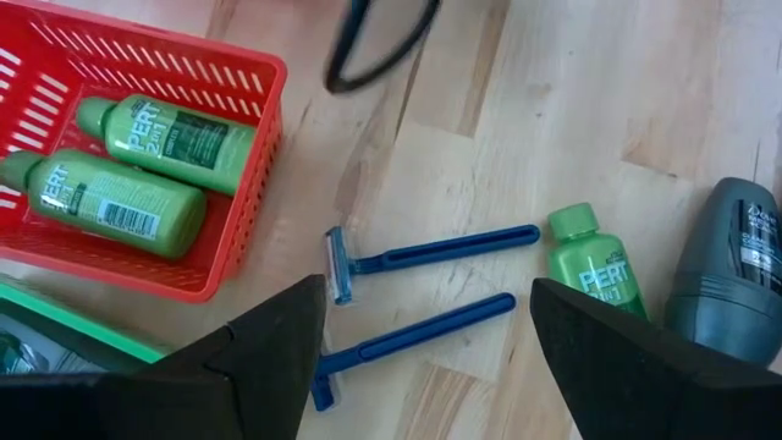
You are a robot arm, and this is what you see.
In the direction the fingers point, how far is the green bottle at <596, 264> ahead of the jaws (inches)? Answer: 3.1 in
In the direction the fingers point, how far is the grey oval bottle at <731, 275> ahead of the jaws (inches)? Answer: 2.6 in
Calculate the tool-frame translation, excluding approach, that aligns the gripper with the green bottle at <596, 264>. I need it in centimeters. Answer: 8.9 cm to the right and 3.0 cm down
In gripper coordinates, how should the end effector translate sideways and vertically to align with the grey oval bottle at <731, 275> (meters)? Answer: 0.147 m to the right and 0.029 m down
